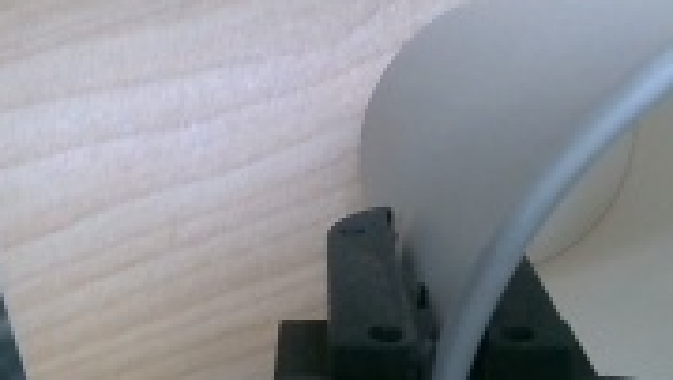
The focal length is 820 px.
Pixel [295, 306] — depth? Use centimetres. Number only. 20.4
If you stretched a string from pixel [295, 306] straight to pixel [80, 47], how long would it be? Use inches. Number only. 3.3
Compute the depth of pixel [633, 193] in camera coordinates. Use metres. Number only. 0.195
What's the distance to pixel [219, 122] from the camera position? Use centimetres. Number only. 20.5
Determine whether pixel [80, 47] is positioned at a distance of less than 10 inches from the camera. yes
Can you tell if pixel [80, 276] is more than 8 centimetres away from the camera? yes
